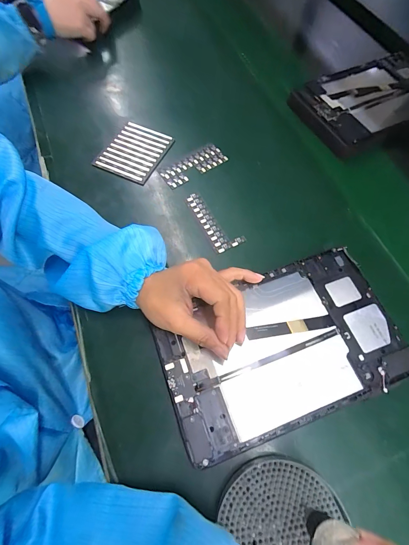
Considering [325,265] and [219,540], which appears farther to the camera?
[325,265]

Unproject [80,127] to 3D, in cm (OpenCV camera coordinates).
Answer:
(-20.5, -24.0, 46.1)

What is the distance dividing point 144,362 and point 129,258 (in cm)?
12.0

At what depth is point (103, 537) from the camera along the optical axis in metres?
0.23

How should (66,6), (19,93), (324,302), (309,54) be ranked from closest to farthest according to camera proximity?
(324,302)
(66,6)
(309,54)
(19,93)

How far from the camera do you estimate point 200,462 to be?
0.25 metres

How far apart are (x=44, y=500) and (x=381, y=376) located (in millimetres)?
344

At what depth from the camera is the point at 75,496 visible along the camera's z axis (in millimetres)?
256

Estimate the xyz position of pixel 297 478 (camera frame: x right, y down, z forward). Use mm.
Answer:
(86, 190, 257)

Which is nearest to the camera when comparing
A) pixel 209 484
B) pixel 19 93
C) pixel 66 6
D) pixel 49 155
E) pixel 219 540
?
pixel 219 540

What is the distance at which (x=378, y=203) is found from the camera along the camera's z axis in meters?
0.38

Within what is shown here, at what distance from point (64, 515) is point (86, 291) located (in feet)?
0.66

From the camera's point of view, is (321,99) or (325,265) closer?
(325,265)

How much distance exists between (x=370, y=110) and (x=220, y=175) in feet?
0.91

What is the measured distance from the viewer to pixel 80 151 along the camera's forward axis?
0.44 metres

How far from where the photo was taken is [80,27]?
0.48m

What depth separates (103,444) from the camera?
275 millimetres

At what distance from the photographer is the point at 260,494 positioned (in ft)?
0.83

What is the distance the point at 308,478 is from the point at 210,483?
91mm

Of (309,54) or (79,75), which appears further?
(309,54)

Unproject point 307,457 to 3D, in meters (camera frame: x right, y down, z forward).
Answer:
(0.098, 0.176, 0.263)

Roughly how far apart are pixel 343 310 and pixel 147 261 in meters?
0.22

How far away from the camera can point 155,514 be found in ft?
0.75
